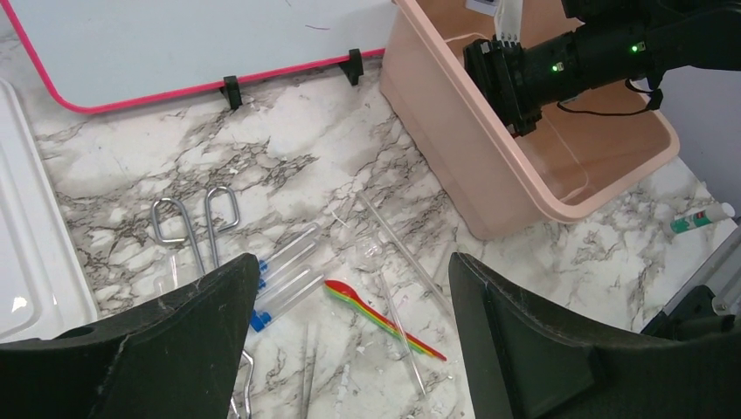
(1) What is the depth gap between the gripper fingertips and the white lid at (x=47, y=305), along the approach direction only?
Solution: about 5.5 centimeters
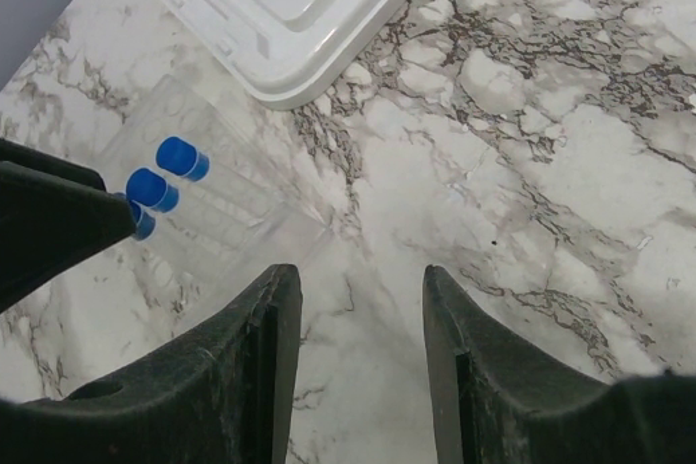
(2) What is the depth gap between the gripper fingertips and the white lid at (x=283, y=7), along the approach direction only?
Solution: about 21.0 centimeters
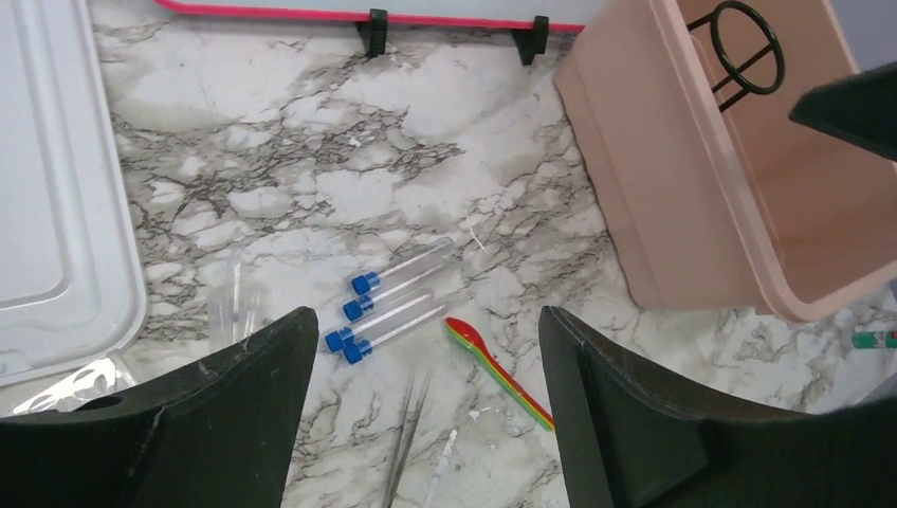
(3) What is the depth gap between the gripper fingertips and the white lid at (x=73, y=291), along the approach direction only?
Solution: about 6.7 centimeters
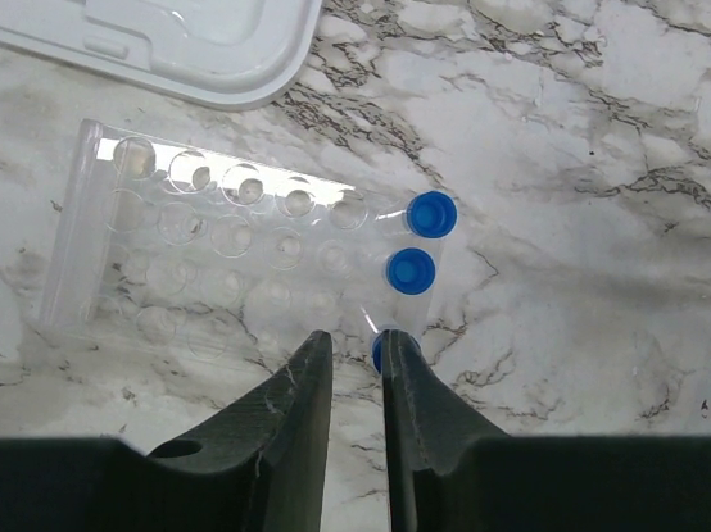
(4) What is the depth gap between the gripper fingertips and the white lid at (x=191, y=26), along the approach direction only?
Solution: about 12.7 centimeters
